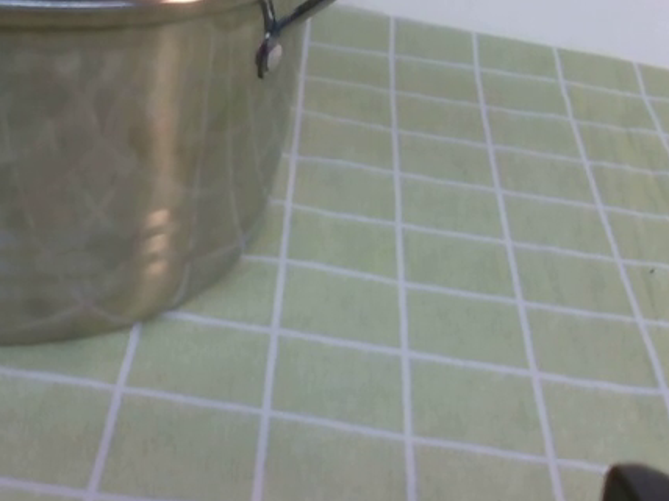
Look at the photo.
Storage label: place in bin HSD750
<question>Measure the pot @ (30, 167) to the spot at pixel (508, 256), straight line. I need it in cm.</question>
<answer>22.5cm</answer>
<question>Of the spot at pixel (258, 253) and the spot at pixel (67, 317), is the latter farther from the camera?</question>
<answer>no</answer>
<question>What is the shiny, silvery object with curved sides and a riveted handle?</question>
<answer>It is a metal cooking pot.</answer>
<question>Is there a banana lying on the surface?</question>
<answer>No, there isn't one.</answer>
<question>Is the spot at pixel (350, 125) out past 110cm from the camera?</question>
<answer>no</answer>
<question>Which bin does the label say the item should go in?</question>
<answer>Bin HSD750</answer>
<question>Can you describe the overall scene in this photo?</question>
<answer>A shiny metal pot stands at the upper left on a pale green surface marked with a grid of white lines. A plain white area runs along the top right, and a small dark object pokes in at the bottom right corner. The rest of the surface is empty.</answer>
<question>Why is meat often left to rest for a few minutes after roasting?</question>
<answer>Resting helps the meat hold on to its juices when it is cut.</answer>
<question>Is the spot at pixel (336, 278) or the pot @ (30, 167) the nearer one?</question>
<answer>the pot @ (30, 167)</answer>
